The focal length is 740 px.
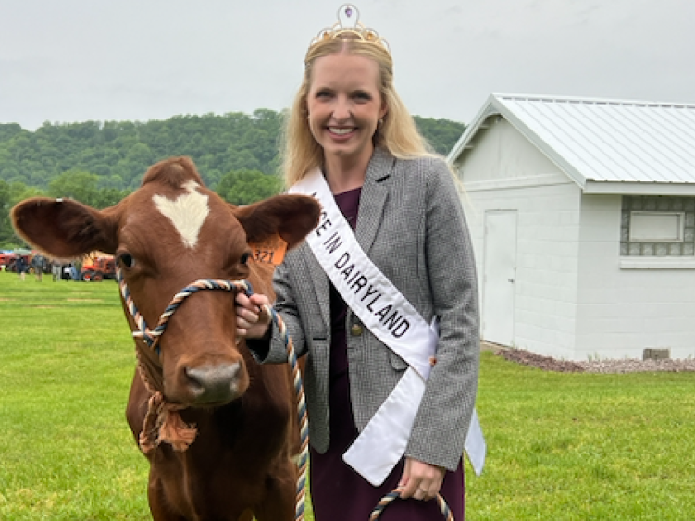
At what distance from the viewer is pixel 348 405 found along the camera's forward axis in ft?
8.54

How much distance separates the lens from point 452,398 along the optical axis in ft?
7.65

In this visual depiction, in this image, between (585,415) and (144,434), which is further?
(585,415)

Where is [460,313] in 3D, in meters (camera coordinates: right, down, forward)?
(0.36, 0.17, 2.38)

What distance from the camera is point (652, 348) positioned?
13.1 metres

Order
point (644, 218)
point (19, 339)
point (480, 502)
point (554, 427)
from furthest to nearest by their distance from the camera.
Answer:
point (19, 339) → point (644, 218) → point (554, 427) → point (480, 502)

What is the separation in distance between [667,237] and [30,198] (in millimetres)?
12730

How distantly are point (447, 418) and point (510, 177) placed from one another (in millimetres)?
13129

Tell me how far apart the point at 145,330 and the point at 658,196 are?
12.4m

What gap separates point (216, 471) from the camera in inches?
119

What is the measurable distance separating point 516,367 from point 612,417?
4.70 m

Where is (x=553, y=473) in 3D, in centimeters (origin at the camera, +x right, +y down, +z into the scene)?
(160, 165, 579)

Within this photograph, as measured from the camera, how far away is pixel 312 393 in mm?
2671

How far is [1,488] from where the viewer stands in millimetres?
5555

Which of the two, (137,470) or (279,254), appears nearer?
(279,254)

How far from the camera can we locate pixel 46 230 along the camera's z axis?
2669 millimetres

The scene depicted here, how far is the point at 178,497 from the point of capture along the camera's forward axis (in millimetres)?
3145

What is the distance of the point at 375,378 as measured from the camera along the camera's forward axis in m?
2.47

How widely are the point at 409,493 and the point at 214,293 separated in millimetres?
882

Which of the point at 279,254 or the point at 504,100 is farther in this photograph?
the point at 504,100

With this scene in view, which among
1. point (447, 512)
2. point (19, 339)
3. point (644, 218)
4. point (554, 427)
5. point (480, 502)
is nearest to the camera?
point (447, 512)

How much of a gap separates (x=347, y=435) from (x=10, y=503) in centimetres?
373

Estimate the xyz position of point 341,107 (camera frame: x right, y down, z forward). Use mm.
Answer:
(-23, -522, 2517)
